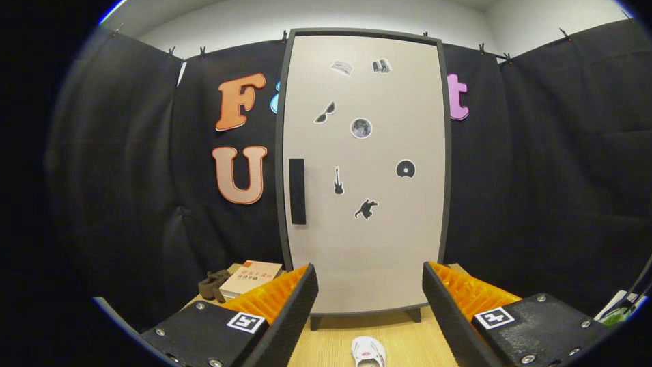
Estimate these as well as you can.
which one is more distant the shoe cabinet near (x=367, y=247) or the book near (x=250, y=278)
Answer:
the book
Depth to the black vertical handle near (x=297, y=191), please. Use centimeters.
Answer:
roughly 41 cm
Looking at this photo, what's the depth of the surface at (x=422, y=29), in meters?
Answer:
roughly 1.02 m
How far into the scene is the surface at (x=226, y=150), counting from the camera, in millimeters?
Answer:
roughly 973 mm
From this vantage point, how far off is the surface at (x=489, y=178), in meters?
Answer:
roughly 0.91 m
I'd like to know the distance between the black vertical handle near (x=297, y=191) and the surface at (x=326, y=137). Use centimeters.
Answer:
roughly 13 cm
